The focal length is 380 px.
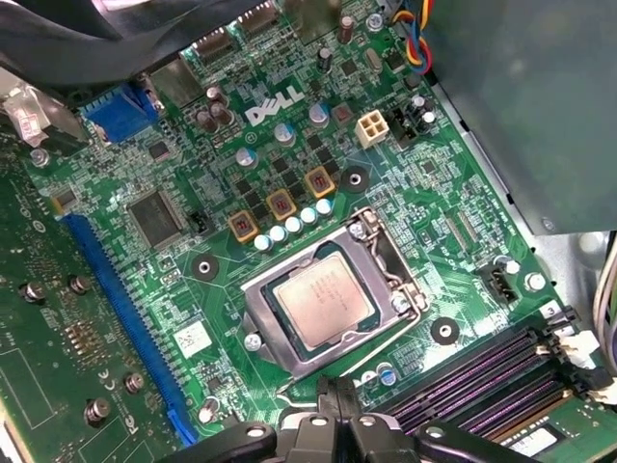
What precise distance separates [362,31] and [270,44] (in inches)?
1.63

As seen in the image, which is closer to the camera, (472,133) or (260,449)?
(260,449)

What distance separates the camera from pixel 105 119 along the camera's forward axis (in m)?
0.15

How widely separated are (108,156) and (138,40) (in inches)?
2.78

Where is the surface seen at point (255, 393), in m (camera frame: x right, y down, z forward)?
(-0.023, 0.067, 0.162)

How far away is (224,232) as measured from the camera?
16.5 centimetres

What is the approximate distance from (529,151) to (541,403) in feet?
0.33

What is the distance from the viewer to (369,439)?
97mm

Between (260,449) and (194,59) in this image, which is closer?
(260,449)

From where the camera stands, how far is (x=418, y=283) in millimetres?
162

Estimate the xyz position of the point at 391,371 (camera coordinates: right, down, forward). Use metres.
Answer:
(0.035, 0.057, 0.160)

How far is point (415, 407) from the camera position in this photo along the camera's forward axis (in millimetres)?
156

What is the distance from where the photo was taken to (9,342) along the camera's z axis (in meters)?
0.10

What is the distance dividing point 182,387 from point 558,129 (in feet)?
0.57

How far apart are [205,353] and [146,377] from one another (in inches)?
0.99

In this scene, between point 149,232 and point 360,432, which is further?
point 149,232

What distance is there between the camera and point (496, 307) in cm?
16.3

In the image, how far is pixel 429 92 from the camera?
168 millimetres

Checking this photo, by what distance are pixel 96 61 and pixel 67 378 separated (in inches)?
3.64

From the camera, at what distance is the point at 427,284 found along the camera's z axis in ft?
0.54

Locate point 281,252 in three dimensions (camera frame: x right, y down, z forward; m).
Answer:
(-0.011, 0.007, 0.164)
